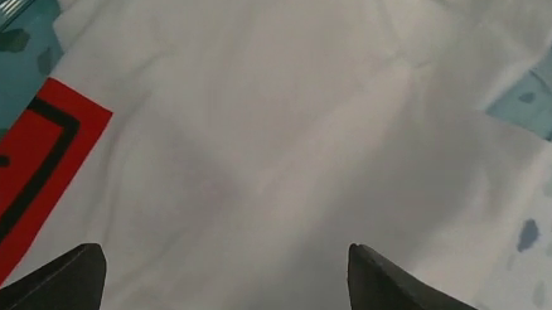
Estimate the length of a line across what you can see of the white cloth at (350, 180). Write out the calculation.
Actual size ≈ 18.9 cm
Edge pixels: (92, 151), (526, 200)
Size in pixels = √((526 − 92)² + (200 − 151)²) = 437 px
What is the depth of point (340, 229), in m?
0.238
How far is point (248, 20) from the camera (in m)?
0.245
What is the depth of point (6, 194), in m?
0.219
